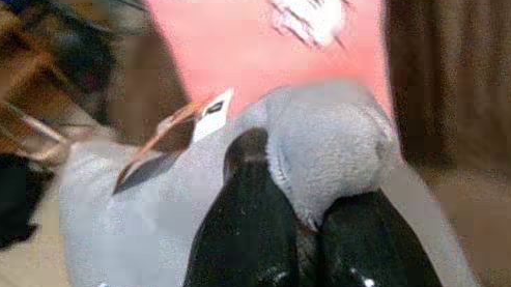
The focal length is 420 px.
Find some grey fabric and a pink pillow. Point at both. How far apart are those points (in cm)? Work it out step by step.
Grey fabric: pixel (333, 145), depth ≈ 6.7 cm
Pink pillow: pixel (259, 12), depth ≈ 42.5 cm
Offset in the image plane ≈ 10.9 cm
Depth offset = 42.5 - 6.7 = 35.8 cm
Straight-line distance = √(offset in the image plane² + depth offset²) = √(10.9² + 35.8²) = 37.4 cm
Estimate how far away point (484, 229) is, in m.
0.517
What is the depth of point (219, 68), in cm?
45.7
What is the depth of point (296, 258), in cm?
6.3
